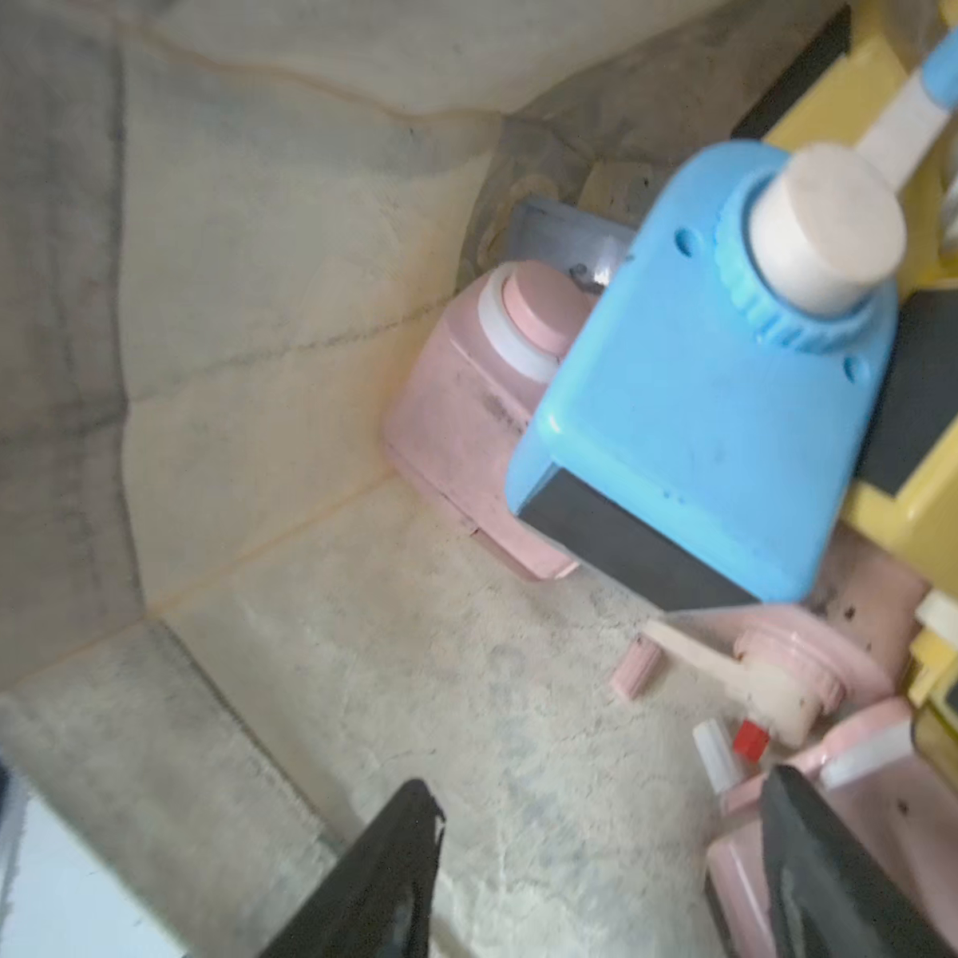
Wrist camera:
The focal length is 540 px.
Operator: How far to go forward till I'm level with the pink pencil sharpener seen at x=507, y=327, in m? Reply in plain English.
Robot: I'd say 0.09 m.
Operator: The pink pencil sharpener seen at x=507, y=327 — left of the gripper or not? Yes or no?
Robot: yes
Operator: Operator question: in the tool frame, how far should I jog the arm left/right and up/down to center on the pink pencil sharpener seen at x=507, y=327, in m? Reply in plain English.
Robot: Move the gripper 0.01 m left and 0.06 m up.
